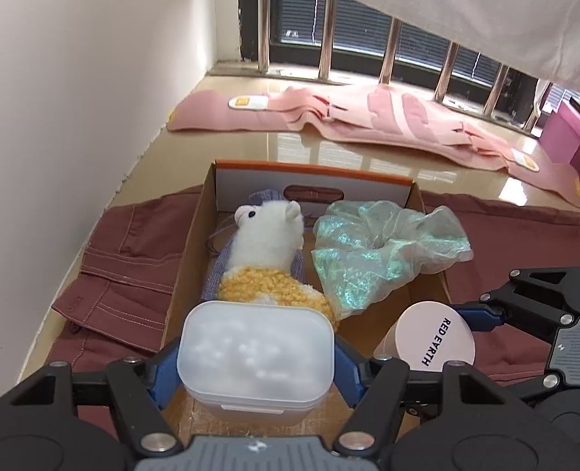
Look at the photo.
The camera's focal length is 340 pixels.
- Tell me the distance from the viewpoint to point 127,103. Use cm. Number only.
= 41.0
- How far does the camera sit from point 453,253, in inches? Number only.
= 10.3
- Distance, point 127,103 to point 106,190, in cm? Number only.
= 12.7
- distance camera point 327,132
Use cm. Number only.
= 53.8
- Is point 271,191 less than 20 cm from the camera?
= no
